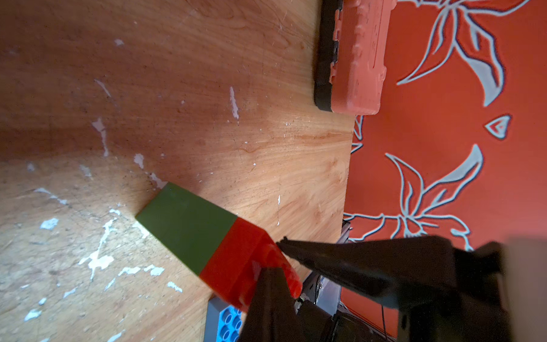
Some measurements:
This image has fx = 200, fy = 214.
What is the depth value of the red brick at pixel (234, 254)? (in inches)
Roughly 4.0 in.
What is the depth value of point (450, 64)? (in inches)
Roughly 16.6 in.
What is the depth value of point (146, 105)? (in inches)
Roughly 5.0 in.
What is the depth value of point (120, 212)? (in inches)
Roughly 5.1 in.
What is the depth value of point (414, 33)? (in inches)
Roughly 17.6 in.
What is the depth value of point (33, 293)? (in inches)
Roughly 4.1 in.
